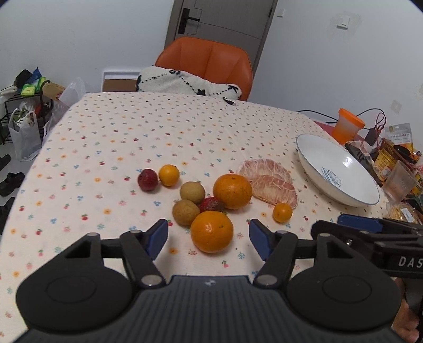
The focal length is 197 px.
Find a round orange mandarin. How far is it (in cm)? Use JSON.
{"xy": [212, 231], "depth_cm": 16.2}
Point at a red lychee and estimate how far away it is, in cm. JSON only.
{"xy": [211, 204], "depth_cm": 19.6}
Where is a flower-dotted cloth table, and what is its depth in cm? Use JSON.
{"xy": [106, 137], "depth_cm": 27.6}
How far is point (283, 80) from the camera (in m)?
1.354
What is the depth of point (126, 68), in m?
1.354
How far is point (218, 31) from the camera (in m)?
1.343
